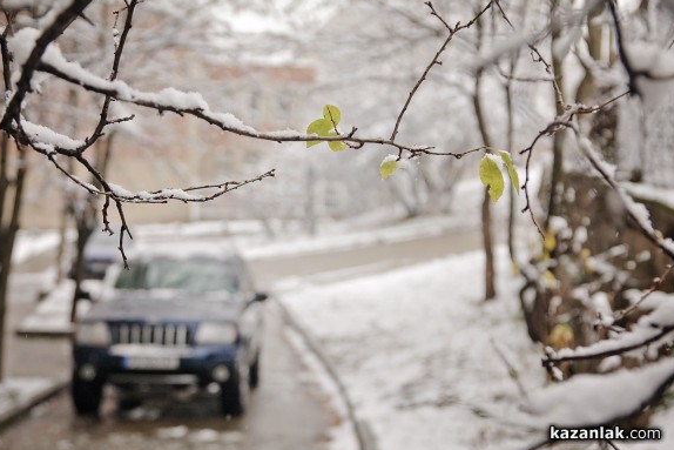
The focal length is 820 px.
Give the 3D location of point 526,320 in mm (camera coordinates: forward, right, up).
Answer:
(9559, 2198, -1103)

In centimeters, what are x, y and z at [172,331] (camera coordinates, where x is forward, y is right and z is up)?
(856, -172, -111)

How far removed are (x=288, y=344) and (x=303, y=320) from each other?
1.96 metres

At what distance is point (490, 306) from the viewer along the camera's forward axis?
13497 millimetres

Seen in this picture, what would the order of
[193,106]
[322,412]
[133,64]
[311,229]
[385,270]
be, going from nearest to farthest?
[193,106] → [322,412] → [133,64] → [385,270] → [311,229]

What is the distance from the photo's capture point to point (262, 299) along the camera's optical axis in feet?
31.5

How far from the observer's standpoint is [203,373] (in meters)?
8.49

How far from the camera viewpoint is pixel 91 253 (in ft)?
71.8

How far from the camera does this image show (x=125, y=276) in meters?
9.88

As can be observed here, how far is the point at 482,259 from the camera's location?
19.7m

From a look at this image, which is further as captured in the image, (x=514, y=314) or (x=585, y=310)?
(x=514, y=314)

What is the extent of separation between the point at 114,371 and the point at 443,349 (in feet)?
15.5

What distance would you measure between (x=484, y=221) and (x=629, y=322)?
24.5 feet

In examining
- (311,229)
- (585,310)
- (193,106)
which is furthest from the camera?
(311,229)

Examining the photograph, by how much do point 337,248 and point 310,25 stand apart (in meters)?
19.0

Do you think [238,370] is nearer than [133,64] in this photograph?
Yes

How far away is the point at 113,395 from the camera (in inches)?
381

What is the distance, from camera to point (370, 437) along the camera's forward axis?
7399 mm

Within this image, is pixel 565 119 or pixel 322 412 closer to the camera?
pixel 565 119

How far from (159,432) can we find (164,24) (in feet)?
18.0

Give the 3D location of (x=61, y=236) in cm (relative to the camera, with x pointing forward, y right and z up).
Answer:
(2093, -700, -30)

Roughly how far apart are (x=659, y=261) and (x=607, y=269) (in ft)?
1.59

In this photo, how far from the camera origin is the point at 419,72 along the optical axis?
1465 centimetres
